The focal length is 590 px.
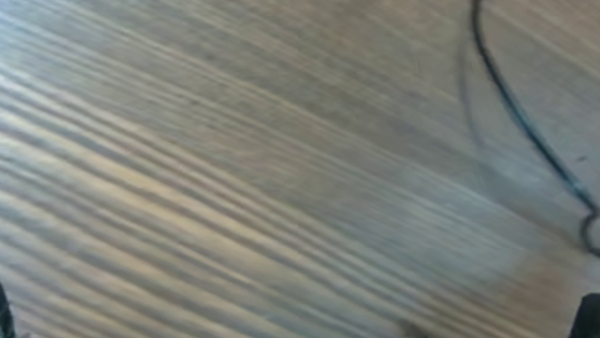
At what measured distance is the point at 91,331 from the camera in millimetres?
229

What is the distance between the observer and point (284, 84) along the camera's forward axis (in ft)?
0.785

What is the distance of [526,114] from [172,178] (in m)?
0.165

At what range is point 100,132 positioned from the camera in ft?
0.725

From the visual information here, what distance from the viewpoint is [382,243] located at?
0.260 m

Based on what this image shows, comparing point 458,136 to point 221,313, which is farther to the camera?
point 458,136

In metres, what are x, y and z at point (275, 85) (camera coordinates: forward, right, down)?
(0.238, -0.010, -0.034)

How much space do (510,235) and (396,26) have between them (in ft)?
0.369

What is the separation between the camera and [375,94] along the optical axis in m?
0.251

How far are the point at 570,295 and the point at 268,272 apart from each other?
15.3cm

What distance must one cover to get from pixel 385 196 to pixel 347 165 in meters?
0.023

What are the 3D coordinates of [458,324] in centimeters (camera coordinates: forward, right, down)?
(27.5, 7.2, 7.0)

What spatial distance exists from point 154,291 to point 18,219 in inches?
2.26

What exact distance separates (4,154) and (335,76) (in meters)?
0.131

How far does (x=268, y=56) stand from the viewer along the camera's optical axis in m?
0.236

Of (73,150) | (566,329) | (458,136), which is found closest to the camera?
(73,150)

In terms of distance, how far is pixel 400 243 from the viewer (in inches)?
10.33

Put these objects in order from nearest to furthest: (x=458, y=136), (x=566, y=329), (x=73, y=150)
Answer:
(x=73, y=150)
(x=458, y=136)
(x=566, y=329)

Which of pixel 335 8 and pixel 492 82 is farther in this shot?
pixel 492 82

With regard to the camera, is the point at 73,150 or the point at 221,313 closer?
the point at 73,150

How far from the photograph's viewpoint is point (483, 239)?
274 mm

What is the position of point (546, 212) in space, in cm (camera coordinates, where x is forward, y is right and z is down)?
(28.3, 11.8, 2.0)

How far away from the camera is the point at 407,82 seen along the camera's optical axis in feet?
0.837
